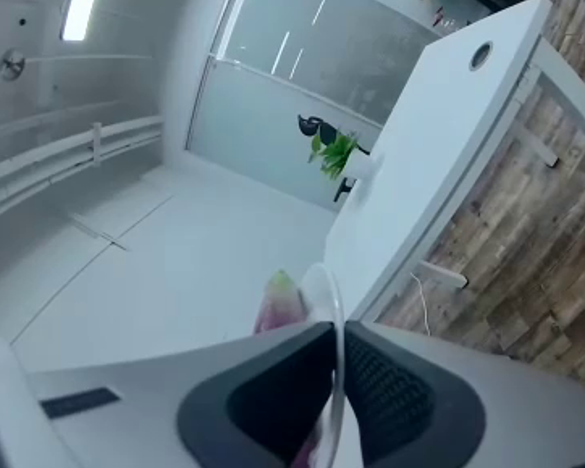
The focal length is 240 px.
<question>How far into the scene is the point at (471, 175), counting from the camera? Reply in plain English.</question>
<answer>The point at (471, 175) appears at a camera distance of 12.5 inches.</answer>
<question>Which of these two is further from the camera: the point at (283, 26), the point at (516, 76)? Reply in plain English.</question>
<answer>Checking the point at (283, 26) against the point at (516, 76), the farther from the camera turns out to be the point at (283, 26).</answer>
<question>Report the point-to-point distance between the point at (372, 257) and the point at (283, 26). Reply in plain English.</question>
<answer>The 3D distance between the point at (372, 257) and the point at (283, 26) comes to 92.8 inches.</answer>
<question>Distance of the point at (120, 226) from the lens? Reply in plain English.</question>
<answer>The distance between the lens and the point at (120, 226) is 75.5 inches.</answer>
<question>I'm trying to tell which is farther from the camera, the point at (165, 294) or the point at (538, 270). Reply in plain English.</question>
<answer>Comparing the point at (165, 294) with the point at (538, 270), the object at greater depth is the point at (165, 294).</answer>
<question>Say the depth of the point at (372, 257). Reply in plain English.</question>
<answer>The point at (372, 257) has a depth from the camera of 20.9 inches.</answer>
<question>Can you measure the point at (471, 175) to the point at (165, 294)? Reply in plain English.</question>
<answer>As the crow flies, the point at (471, 175) to the point at (165, 294) is 71.2 inches.</answer>
